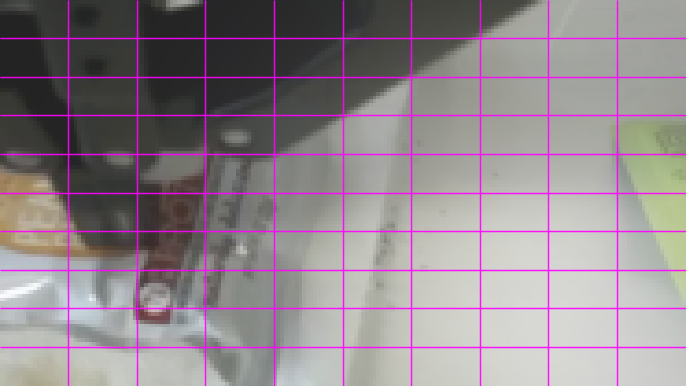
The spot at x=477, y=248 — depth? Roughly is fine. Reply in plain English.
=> Somewhere near 194mm.
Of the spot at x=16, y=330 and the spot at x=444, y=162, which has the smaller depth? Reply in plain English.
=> Looks like the spot at x=16, y=330.
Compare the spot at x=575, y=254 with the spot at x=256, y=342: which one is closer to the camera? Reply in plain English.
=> Looks like the spot at x=256, y=342.
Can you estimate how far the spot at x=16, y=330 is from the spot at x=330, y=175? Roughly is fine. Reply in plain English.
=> Somewhere around 79mm.
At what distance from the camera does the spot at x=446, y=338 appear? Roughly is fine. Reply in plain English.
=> The depth is 182mm.
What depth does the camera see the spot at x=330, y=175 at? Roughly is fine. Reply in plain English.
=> 197mm or so.
